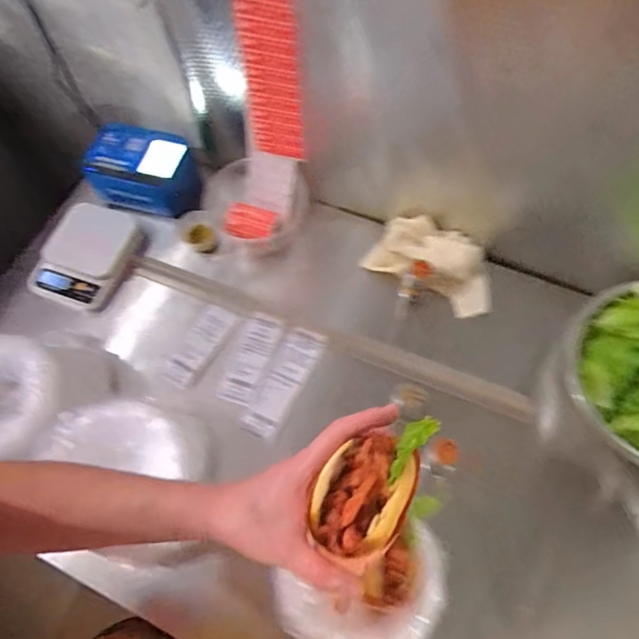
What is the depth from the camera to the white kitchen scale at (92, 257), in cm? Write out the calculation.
Edges: (114, 209), (60, 303)
Real span across the line of sight ≈ 18.7 cm
Span in pixels = √((114 - 60)² + (303 - 209)²) = 108 px
Focal length ≈ 500 px
Distance = focal length · real span / span in pixels = 500 · 18.7 / 108 = 86.6 cm
